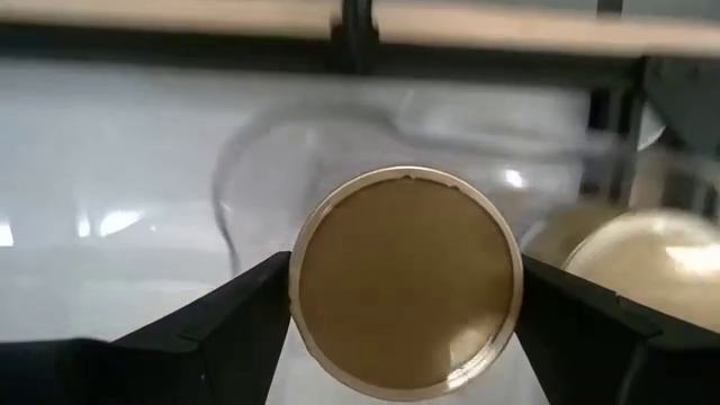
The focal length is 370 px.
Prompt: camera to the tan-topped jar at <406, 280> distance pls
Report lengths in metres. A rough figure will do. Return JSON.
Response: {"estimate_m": 0.09}

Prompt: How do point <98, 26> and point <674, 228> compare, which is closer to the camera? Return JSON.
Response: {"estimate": "point <674, 228>"}

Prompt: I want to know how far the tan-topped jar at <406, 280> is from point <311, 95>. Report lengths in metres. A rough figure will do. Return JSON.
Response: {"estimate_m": 0.15}

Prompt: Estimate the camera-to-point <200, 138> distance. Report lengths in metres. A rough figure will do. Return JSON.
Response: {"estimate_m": 0.21}

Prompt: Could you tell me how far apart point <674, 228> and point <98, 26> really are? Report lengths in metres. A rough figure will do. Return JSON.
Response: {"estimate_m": 0.30}

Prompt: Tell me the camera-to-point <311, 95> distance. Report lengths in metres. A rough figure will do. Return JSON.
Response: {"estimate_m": 0.21}

